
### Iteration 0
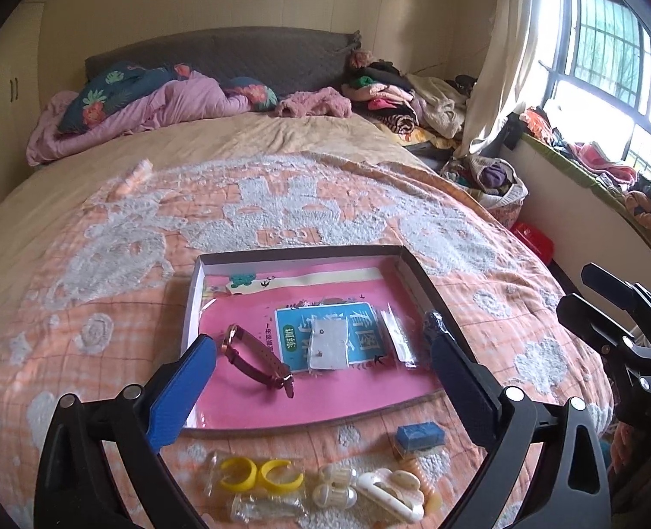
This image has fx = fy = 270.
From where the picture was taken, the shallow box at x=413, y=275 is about 37.5 centimeters away.
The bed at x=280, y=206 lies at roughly 51.2 centimeters from the camera.

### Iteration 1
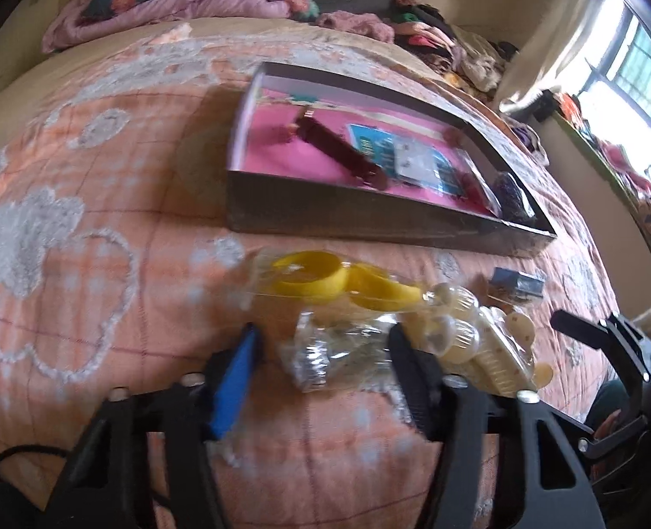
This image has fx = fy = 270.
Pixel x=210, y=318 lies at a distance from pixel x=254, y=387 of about 3.6 centimeters.
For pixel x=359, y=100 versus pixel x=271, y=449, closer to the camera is pixel x=271, y=449.

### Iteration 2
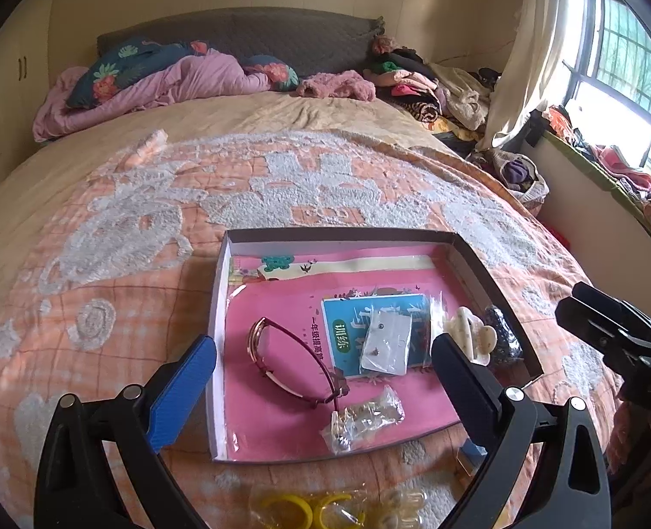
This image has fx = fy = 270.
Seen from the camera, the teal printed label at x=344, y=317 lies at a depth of 25.3 centimeters.
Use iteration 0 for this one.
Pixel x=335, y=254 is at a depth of 38.1 centimeters.
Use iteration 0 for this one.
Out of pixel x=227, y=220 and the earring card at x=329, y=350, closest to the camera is the earring card at x=329, y=350.

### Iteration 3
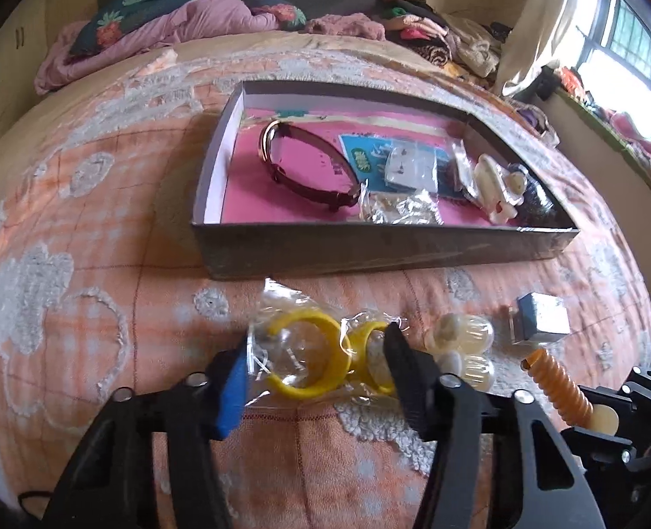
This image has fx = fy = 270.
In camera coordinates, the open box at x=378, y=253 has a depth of 13.3 centimeters.
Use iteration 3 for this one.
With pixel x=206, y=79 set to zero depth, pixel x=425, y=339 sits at -19.6 centimeters.
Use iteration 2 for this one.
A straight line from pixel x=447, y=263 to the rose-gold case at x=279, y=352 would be 25.5 centimeters long.
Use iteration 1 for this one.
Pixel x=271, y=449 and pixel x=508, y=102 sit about 193.1 centimeters from each other.
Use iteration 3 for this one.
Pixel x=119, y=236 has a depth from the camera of 13.5 centimeters.
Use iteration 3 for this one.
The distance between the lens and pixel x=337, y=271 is 14.1 centimeters.
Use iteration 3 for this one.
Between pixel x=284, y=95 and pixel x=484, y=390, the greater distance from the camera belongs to pixel x=284, y=95.
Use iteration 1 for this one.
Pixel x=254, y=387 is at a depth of 10.4 centimeters.
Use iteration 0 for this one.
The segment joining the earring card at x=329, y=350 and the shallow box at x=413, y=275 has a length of 17.8 centimeters.
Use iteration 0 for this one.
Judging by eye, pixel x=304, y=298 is 34.0 centimeters from the camera.
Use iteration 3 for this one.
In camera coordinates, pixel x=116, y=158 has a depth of 18.3 centimeters.
